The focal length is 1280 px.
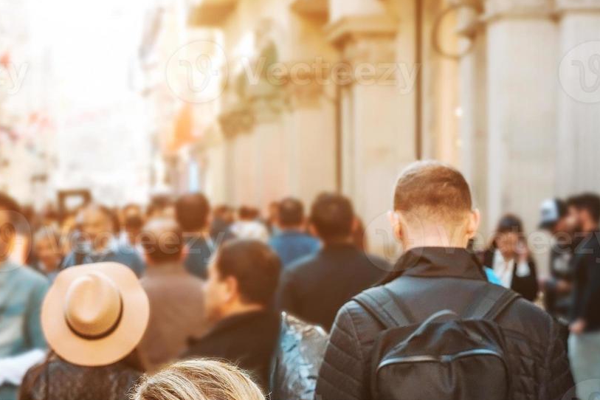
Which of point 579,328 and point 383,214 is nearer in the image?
point 579,328

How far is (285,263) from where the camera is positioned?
33.5 feet

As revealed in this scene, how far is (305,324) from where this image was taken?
465 centimetres

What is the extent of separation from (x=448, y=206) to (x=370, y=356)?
1.78ft

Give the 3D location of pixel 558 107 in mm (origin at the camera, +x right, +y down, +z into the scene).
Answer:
(2178, -778, 10978)

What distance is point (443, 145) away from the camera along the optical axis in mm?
16565

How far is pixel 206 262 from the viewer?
414 inches

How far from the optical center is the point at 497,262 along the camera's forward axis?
8.59 metres

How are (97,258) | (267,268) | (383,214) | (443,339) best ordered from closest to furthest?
(443,339), (267,268), (97,258), (383,214)

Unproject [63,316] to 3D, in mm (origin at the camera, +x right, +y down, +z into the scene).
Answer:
(-837, 411, 4506)

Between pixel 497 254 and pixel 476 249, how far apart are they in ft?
1.57

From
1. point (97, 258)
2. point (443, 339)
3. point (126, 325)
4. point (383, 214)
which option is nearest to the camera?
point (443, 339)

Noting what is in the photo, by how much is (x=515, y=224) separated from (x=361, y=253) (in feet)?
5.49

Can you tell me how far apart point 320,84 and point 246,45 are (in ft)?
30.4

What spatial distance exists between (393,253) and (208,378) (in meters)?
14.1

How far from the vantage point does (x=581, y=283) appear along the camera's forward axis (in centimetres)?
976

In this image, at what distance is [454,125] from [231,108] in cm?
1639

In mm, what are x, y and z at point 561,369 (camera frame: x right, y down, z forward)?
(741, 480, 3643)

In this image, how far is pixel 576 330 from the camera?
966 centimetres

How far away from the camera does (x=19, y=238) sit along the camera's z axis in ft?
27.3

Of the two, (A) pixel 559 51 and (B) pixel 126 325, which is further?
(A) pixel 559 51

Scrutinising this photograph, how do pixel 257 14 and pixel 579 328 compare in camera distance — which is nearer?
pixel 579 328

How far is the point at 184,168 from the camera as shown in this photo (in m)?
63.9
